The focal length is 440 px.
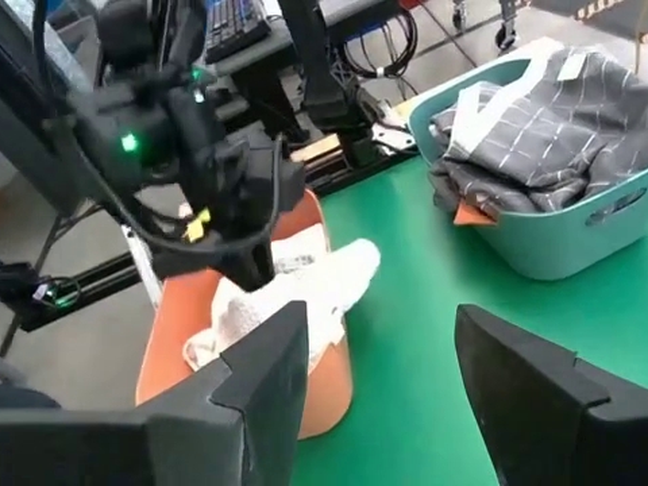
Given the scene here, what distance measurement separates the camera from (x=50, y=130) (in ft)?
1.009

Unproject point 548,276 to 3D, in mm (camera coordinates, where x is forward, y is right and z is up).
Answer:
(449, 237, -35)

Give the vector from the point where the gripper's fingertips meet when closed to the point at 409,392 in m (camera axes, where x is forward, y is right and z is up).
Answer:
(0.322, 0.071, -0.129)

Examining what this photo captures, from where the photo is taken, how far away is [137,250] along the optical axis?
66.9cm

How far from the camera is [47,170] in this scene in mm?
3086

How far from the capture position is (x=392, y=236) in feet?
1.954

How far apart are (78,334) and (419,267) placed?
7.186ft

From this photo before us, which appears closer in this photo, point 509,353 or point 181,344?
point 509,353

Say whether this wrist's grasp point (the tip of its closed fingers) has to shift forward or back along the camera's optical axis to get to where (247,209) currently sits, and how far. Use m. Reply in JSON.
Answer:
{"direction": "forward", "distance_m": 0.272}

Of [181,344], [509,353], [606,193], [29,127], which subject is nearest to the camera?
[509,353]

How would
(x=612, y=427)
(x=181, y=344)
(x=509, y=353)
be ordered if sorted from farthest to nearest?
(x=181, y=344)
(x=509, y=353)
(x=612, y=427)

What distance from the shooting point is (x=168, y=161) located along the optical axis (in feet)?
1.112

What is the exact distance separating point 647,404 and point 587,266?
1.475 feet

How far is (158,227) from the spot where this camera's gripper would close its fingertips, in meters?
0.278

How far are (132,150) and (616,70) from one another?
45.3cm

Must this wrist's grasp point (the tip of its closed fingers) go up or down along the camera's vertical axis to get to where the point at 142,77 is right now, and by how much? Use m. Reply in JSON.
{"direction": "up", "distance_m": 0.142}

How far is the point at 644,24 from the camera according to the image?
218.8 cm

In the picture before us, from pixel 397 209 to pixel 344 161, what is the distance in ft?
0.520

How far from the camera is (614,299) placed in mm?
416

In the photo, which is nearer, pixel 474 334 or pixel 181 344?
pixel 474 334

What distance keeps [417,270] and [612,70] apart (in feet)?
0.960

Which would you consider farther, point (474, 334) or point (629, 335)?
point (629, 335)

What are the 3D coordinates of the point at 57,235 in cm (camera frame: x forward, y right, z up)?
(305.8, -182.6, 5.0)

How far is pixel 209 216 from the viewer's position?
362 millimetres

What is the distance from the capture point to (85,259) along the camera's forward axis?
2654 mm

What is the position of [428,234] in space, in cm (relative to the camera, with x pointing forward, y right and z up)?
(57.2, 13.8, 1.1)

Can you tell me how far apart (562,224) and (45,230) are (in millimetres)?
3571
